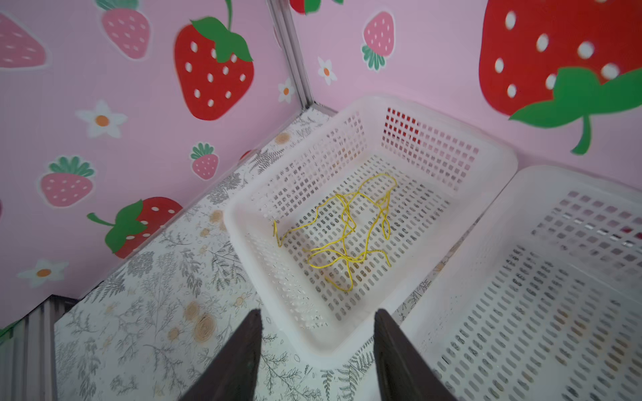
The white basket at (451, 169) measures 0.354 m across.
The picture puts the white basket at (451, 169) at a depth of 0.364 m.
